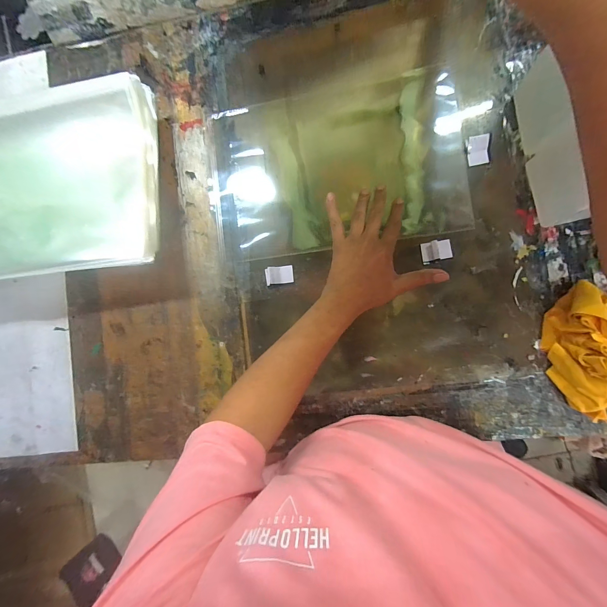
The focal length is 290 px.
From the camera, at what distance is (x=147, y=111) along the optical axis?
43.2 centimetres

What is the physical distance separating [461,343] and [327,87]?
43.9 centimetres

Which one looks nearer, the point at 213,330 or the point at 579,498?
the point at 579,498

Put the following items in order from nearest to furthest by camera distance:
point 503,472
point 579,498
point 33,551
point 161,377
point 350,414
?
1. point 579,498
2. point 503,472
3. point 350,414
4. point 161,377
5. point 33,551

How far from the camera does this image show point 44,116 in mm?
411

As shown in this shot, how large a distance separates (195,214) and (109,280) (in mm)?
184

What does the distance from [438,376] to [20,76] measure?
87.7 centimetres

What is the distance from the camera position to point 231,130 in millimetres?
467

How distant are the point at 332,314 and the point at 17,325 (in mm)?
545

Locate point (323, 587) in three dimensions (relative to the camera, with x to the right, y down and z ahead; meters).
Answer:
(0.012, 0.174, 0.177)

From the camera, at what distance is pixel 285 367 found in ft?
1.16

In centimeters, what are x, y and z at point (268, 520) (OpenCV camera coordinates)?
(-2.7, 16.8, 22.4)

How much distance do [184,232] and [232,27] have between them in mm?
346

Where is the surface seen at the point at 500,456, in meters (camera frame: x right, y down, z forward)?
(0.174, 0.135, 0.256)

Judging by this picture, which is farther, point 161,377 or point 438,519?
point 161,377

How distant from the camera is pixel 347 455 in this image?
1.023 ft

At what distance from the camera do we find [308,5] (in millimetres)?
465

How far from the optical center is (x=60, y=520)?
1356 millimetres

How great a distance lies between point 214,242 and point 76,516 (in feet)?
5.76

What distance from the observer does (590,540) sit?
0.560ft

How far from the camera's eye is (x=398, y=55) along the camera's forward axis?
1.403ft

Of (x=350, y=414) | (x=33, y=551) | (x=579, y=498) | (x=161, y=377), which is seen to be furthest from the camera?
(x=33, y=551)

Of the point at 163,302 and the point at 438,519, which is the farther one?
the point at 163,302
